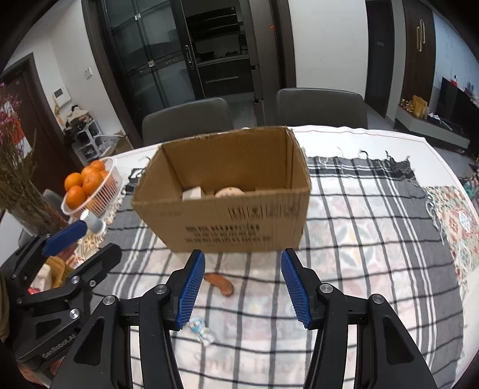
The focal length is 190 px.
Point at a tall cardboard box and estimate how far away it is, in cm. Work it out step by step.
Pixel: (263, 162)
Edges: (215, 133), (226, 251)
Size in pixels = sqrt((226 - 215)^2 + (251 - 133)^2) = 119 px
Real size ≈ 20.1 cm
Depth = focal length * real size / size in pixels = 190 * 20.1 / 119 = 32.1 cm
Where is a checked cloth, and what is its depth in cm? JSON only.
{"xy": [370, 238], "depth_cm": 28.6}
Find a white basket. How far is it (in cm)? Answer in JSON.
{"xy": [97, 203], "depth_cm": 41.6}
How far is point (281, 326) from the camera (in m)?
0.228
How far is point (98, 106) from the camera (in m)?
1.169
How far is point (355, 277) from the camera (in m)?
0.250
